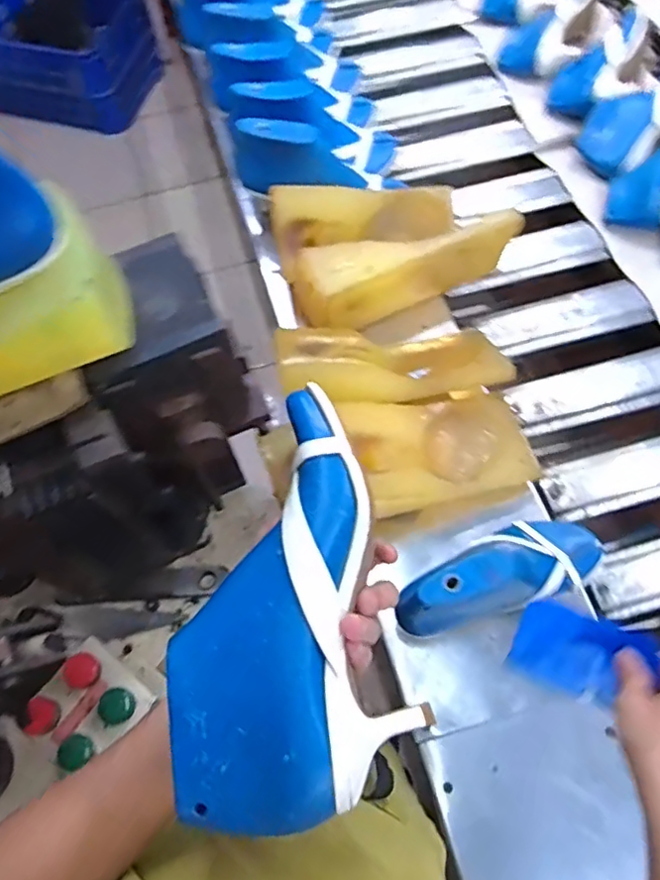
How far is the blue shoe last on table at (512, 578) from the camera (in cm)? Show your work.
Opposite edges: (395, 619), (594, 536)
Physical size ≈ 24.2 cm
Size in pixels = √((594 - 395)² + (619 - 536)²) = 216 px
Focal length ≈ 600 px
Distance from the camera = focal length × physical size / size in pixels = 600 × 24.2 / 216 = 67.2 cm
